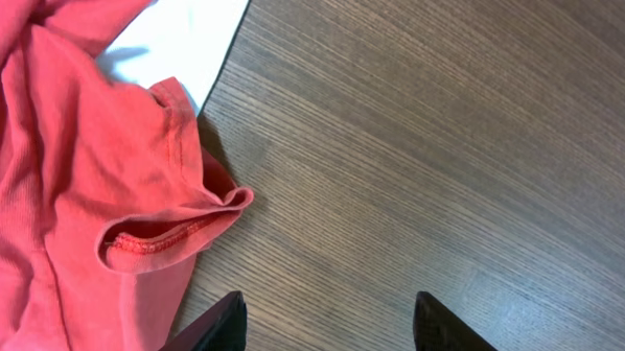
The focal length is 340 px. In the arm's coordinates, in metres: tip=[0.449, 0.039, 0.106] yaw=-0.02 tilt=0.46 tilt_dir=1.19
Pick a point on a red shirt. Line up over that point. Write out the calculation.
Red shirt: at (119, 197)
Going straight down, the gripper lands at: (298, 237)
Offset right in the picture ≈ -0.097 m
Offset up in the picture ≈ 0.025 m
Picture right, in the arm's axes = (cos(yaw), sin(yaw)) = (cos(-0.02), sin(-0.02)) = (1.000, -0.020)
Picture up, in the arm's axes = (-sin(yaw), cos(yaw)) = (0.020, 1.000)
Move = offset right · picture right + offset up · picture up = -0.097 · (1.000, -0.020) + 0.025 · (0.020, 1.000) = (-0.097, 0.027) m
New position = tip + move = (0.449, 0.039) + (-0.097, 0.027) = (0.352, 0.066) m
Distance to move = √((-0.097)² + 0.027²) = 0.101 m
Lined up to begin with (within 0.02 m)? 0.101 ≥ 0.02, so no
